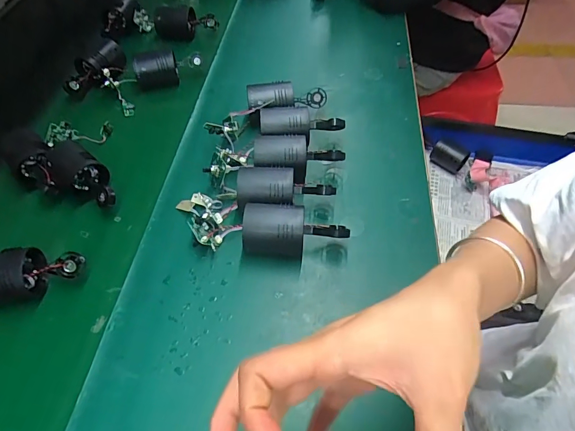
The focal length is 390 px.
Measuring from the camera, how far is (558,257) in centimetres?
29.9

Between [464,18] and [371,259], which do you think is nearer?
[371,259]

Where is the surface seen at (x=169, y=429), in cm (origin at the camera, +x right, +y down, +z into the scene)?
(-10.3, 18.8, 34.5)

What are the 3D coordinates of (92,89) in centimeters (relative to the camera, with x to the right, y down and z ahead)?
(-34.4, -22.2, 67.7)

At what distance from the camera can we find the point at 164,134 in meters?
0.731

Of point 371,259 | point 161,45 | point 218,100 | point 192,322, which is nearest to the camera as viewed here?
point 192,322

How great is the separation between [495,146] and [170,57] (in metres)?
0.716

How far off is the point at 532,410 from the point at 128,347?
0.344 metres

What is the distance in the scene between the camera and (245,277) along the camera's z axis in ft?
1.433

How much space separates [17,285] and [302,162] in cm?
34.4

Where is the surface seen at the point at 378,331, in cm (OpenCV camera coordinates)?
(4.4, 5.6, 19.2)

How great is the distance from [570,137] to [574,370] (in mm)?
785

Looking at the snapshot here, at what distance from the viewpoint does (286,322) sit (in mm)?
403

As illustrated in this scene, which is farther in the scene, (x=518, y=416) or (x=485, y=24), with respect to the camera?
(x=485, y=24)

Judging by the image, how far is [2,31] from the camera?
884 mm

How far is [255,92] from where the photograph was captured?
0.553 metres

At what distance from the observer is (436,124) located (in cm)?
86.6

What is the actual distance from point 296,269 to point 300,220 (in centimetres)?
5.9

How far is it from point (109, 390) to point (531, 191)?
1.346 ft

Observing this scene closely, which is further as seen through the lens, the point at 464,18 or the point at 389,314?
the point at 464,18

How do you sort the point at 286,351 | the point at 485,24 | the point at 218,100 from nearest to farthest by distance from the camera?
the point at 286,351, the point at 218,100, the point at 485,24

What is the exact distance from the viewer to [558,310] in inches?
10.53

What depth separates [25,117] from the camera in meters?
0.937
